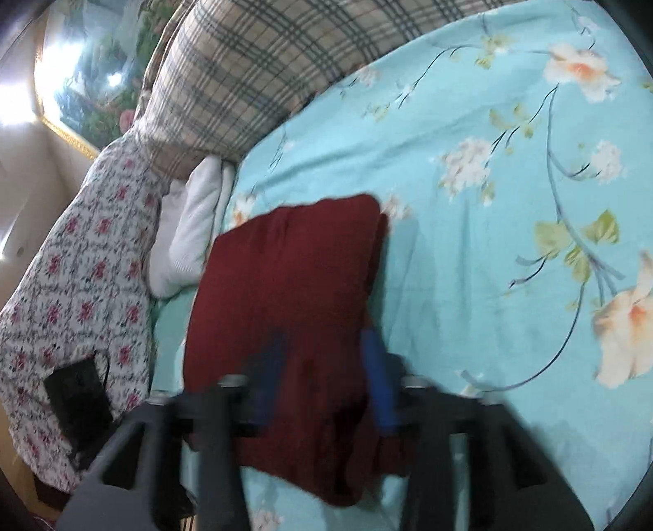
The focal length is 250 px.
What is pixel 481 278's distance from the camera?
162 mm

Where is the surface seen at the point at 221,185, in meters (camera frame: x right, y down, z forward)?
(-0.273, -0.210, 0.606)

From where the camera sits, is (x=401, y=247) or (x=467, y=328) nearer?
(x=467, y=328)

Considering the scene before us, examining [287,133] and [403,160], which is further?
[287,133]

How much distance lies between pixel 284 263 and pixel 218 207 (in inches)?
17.67

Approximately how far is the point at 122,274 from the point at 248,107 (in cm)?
53.5

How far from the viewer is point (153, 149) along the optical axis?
60.5 cm

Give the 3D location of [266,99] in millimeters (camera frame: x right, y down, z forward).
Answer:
(-124, -347, 442)

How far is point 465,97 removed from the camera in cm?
22.0

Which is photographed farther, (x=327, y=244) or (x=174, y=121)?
(x=174, y=121)

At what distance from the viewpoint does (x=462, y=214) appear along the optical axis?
0.640 feet

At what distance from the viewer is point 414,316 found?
184mm

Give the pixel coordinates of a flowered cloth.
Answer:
(80, 294)

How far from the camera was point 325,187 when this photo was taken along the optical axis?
1.118 ft

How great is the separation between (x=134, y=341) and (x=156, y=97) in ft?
2.183

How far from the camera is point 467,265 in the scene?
174 millimetres

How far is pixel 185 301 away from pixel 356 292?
52.6 centimetres

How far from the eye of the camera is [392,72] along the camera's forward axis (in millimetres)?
304
